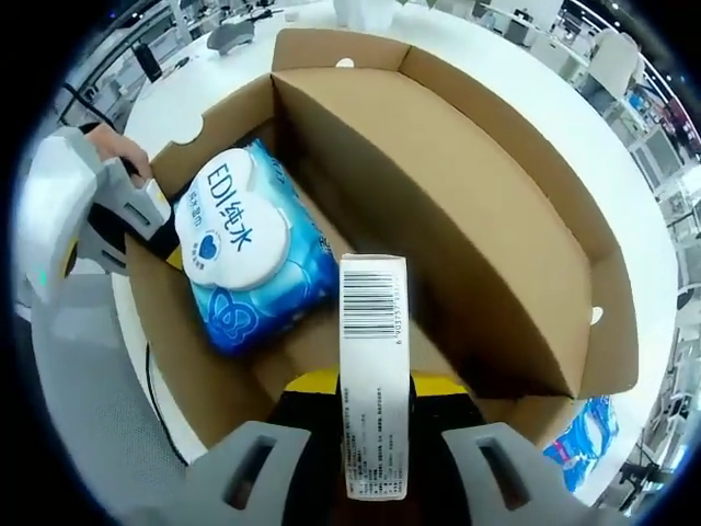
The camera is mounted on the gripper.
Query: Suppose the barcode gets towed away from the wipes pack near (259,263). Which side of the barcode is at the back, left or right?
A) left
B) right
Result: A)
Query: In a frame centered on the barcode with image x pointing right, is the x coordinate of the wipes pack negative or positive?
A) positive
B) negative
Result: B)
